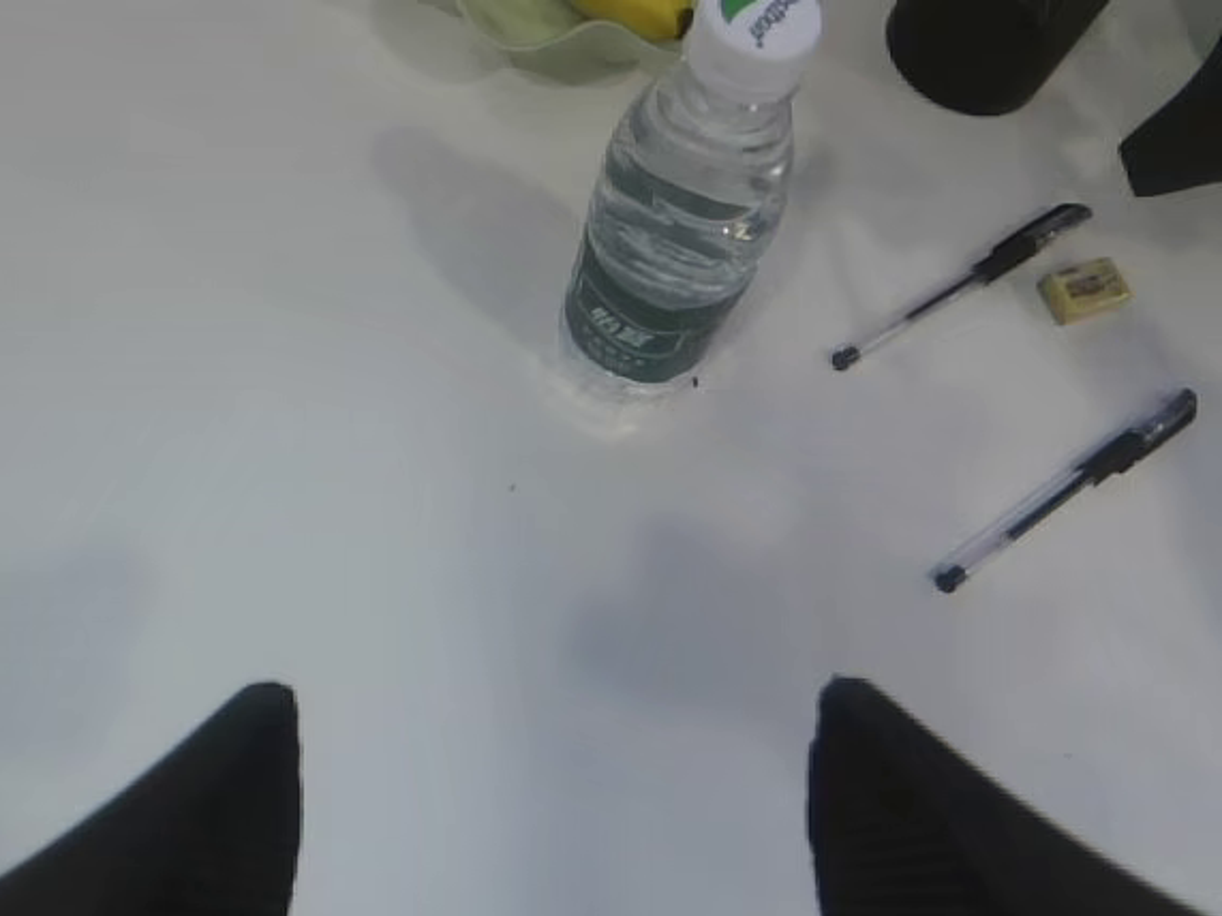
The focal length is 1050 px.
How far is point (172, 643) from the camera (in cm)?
36.3
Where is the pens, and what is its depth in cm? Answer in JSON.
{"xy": [964, 287], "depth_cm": 45.8}
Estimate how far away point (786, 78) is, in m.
0.267
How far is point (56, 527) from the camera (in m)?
0.372
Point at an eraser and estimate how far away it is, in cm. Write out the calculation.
Pixel: (1081, 289)
Edges: (1045, 304), (1120, 276)
Apparent size = √((1120 − 1045)² + (304 − 276)²) = 80 px
True size ≈ 3.4 cm
Distance = focal length × true size / apparent size = 1050 × 3.4 / 80 = 44.6 cm
